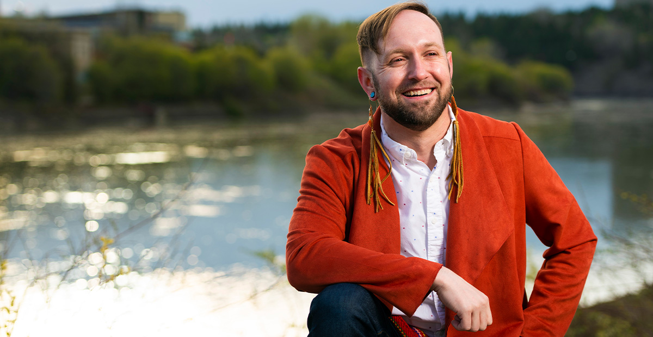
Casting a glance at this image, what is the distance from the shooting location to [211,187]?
11.6 metres

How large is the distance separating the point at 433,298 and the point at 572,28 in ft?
244

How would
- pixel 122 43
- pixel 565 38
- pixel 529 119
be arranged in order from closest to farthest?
pixel 529 119
pixel 122 43
pixel 565 38

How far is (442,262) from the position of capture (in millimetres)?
1472

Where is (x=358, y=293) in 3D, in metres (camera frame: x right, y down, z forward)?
(0.07, 0.27, 1.31)

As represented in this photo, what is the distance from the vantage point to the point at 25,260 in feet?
19.5

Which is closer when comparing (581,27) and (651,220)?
(651,220)

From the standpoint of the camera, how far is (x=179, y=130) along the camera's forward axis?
81.5ft

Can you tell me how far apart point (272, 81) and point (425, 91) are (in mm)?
36202

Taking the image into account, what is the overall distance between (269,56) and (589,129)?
24796mm

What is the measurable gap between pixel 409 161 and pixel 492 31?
257 ft

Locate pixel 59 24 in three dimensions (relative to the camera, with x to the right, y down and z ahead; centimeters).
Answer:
(-1578, -849, 3509)

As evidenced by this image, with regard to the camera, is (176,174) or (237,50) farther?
(237,50)

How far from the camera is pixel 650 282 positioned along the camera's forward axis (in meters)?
3.76

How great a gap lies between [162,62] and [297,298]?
33244 millimetres

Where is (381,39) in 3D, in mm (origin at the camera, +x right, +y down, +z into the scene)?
(140, -329, 1521)

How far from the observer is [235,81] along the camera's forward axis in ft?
116

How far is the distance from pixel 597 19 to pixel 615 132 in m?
53.7

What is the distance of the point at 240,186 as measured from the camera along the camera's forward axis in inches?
457

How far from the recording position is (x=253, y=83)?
3581 centimetres

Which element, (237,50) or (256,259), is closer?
(256,259)

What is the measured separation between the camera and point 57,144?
19.0 m

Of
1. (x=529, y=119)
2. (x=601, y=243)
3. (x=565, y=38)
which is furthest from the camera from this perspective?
(x=565, y=38)
